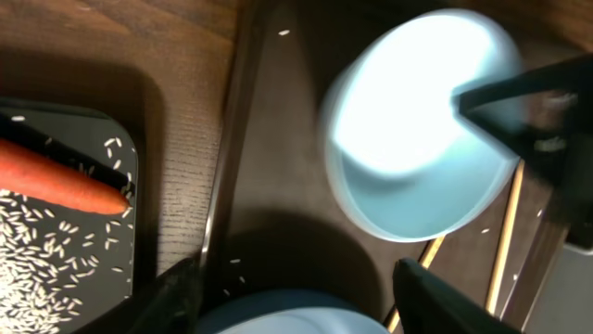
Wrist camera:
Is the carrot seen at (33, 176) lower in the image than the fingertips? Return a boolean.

False.

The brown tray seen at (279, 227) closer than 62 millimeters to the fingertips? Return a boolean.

false

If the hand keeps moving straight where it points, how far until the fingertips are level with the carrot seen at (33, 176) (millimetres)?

It's 73 millimeters.

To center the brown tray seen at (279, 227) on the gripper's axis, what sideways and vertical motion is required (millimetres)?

It's 14 millimeters left and 64 millimeters down.

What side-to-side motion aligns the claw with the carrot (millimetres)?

Estimate: 145 millimeters left.

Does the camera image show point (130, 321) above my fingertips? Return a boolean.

False.

